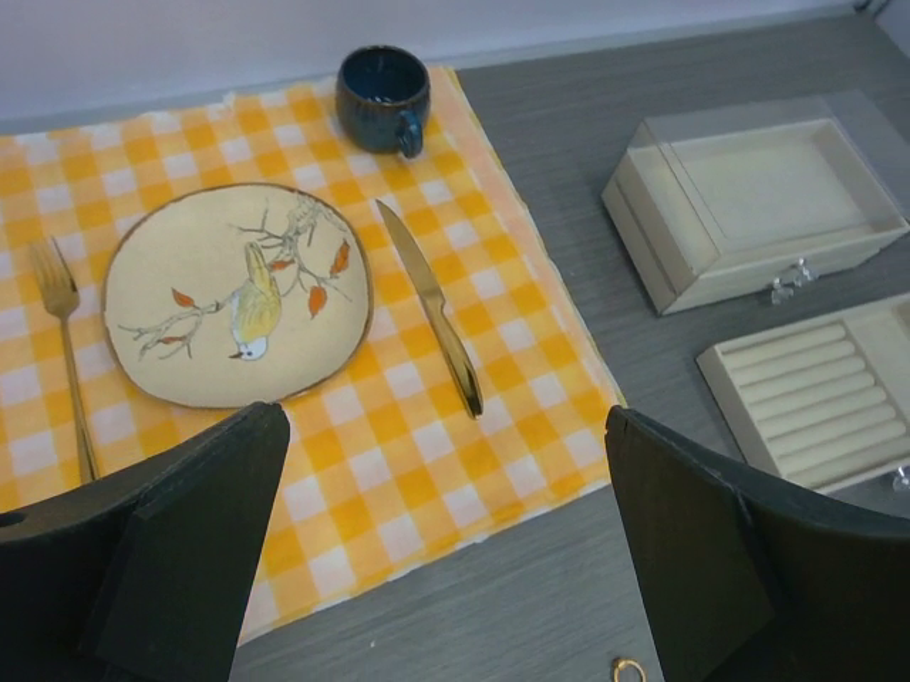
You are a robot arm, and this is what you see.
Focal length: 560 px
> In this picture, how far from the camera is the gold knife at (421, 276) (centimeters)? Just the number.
46.9
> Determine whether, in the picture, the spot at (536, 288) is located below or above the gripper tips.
above
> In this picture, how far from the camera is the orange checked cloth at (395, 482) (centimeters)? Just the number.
39.5
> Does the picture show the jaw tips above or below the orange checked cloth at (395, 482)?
above
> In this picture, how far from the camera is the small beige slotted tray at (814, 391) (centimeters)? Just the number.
46.3
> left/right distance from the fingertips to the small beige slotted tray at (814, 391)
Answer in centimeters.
right: 30.4
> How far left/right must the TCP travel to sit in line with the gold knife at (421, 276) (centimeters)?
left: 2.4
